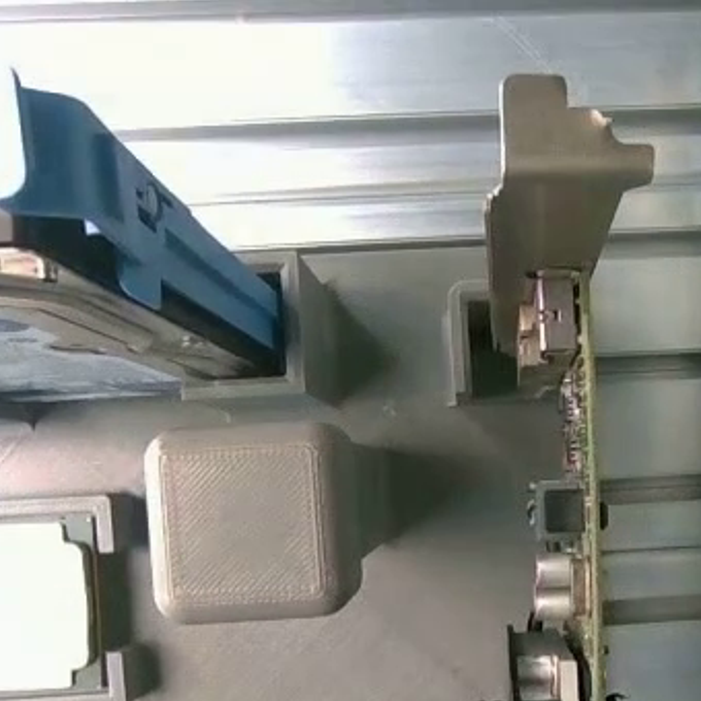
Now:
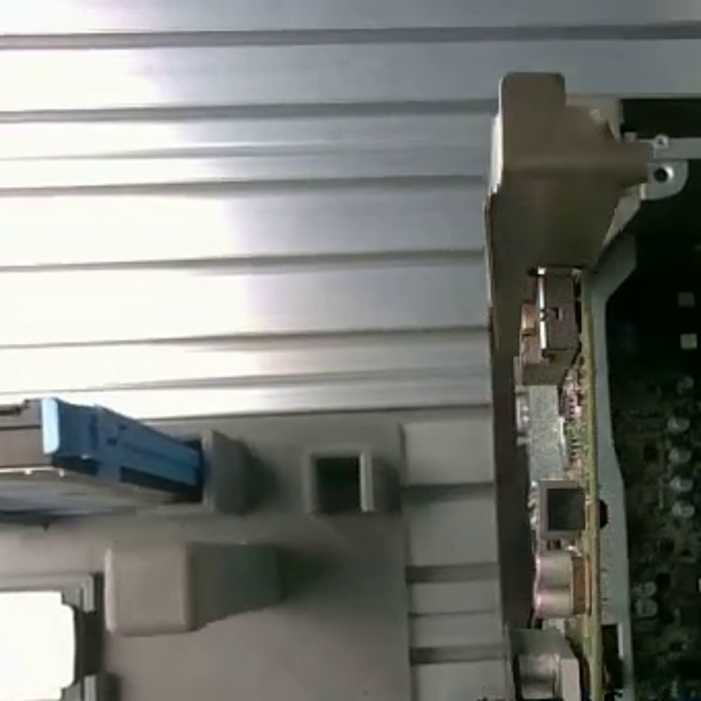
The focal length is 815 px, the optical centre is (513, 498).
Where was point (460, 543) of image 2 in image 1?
[664, 445]
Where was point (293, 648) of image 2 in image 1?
[418, 605]
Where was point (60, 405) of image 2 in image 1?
[26, 89]
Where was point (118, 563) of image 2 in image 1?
[176, 470]
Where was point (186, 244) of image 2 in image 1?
out of view
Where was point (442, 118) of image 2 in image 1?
out of view
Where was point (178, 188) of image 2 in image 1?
out of view
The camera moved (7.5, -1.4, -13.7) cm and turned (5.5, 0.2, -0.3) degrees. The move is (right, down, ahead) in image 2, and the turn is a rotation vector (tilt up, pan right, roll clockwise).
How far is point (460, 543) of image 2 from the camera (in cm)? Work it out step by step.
In image 1: (664, 445)
Lens distortion: small
Corrected for the turn = (664, 445) rotated by (-5.5, -0.2, 0.3) degrees = (661, 524)
Parallax in x = 661 - 460 = 201 px
Pixels from centre = 661 - 513 = 148 px
Depth = (focal length * move right - pixels from centre * move ahead) / parallax = (815 * 7.5 - 148 * (-13.7)) / 201 = (6112.5 - (-2027.6)) / 201 = 8140.1 / 201 = 40.5 cm
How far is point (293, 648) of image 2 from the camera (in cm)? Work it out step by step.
In image 1: (418, 605)
Lens distortion: small
Corrected for the turn = (418, 605) rotated by (-5.5, -0.2, 0.3) degrees = (413, 685)
Parallax in x = 413 - 293 = 120 px
Pixels from centre = 413 - 513 = -100 px
Depth = (focal length * move right - pixels from centre * move ahead) / parallax = (815 * 7.5 - (-100) * (-13.7)) / 120 = (6112.5 - 1370) / 120 = 4742.5 / 120 = 39.5 cm
